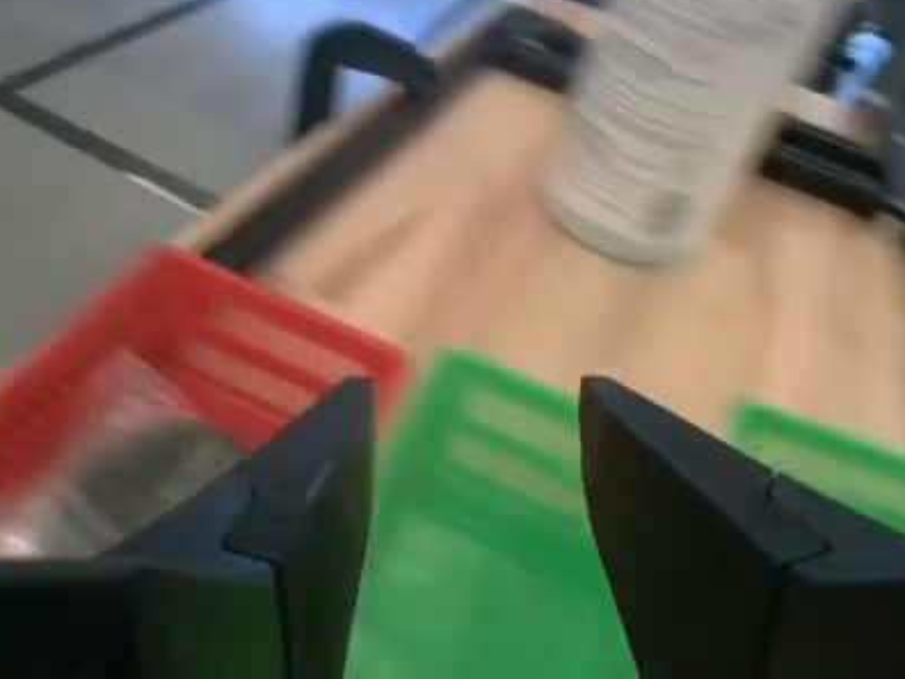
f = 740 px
Robot, how far forward along the approach axis is the red basket located at (x=245, y=348) from your fingertips?

17.3 cm

Left or right of the gripper: the red basket located at (x=245, y=348)?

Left

How far ahead of your fingertips is the green basket located at (x=485, y=588), counting only the way the gripper faces?

11.9 cm

